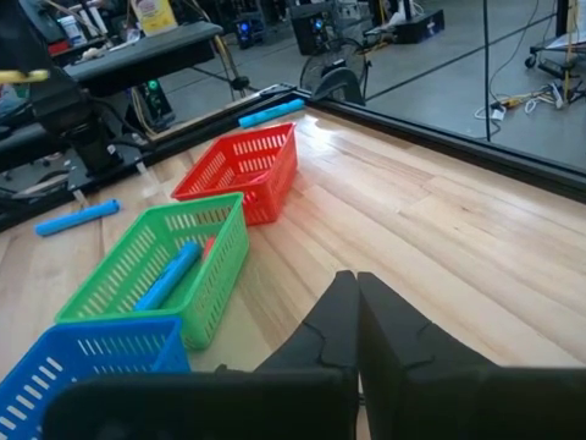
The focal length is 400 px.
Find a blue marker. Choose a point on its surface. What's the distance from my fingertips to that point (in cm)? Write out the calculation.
Where the fingertips would meet: pixel (355, 289), depth ~ 10.9 cm
Blue marker: pixel (108, 208), depth ~ 56.0 cm
Ahead = object depth - fingertip depth = 56.0 - 10.9 = 45.1 cm
Right of the fingertips ~ -30.9 cm
Down from the fingertips ~ -3.9 cm
Total distance = sqrt(ahead**2 + right**2 + down**2) = sqrt(45.1**2 + (-30.9)**2 + (-3.9)**2) = 54.8 cm
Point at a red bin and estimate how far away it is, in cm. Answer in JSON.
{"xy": [245, 165], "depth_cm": 53.7}
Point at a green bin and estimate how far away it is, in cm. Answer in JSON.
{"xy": [208, 218], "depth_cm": 39.8}
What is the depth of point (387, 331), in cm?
7.1
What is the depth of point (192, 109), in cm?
380.3
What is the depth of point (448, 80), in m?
3.194
